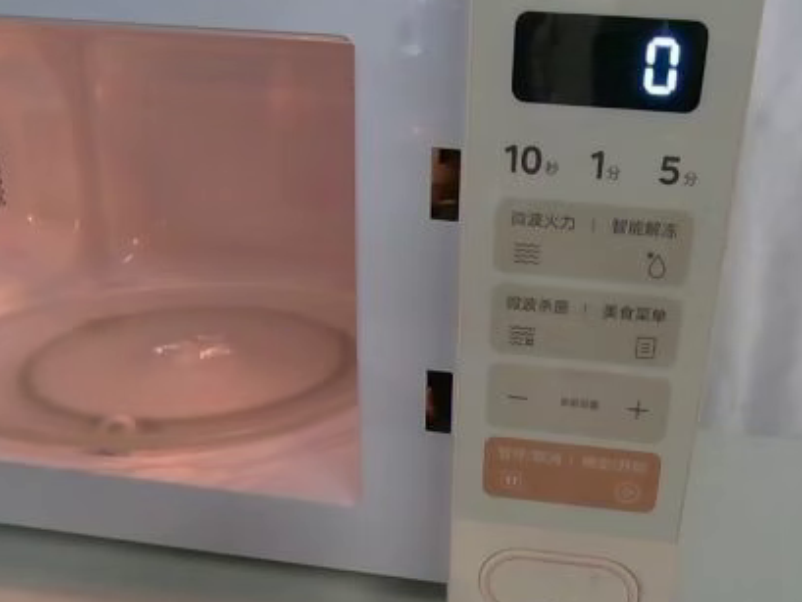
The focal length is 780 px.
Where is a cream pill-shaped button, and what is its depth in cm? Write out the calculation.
Position in the image: (522, 579)
Edges: (481, 574), (638, 596)
Size in the image = √((638 - 481)² + (596 - 574)²) = 159 px
Physical size ≈ 5.6 cm
Distance from the camera = focal length · physical size / size in the image = 780 · 5.6 / 159 = 27.5 cm
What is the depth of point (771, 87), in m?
0.483
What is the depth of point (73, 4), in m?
0.224
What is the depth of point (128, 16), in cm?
22.3
